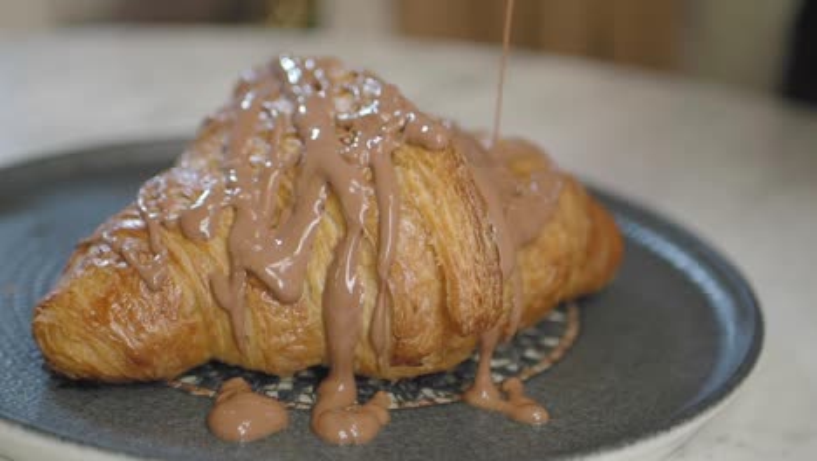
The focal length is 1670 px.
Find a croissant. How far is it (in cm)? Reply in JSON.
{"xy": [327, 240], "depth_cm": 45.8}
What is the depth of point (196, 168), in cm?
48.4
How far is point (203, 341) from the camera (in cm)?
45.9
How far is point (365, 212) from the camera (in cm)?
45.3
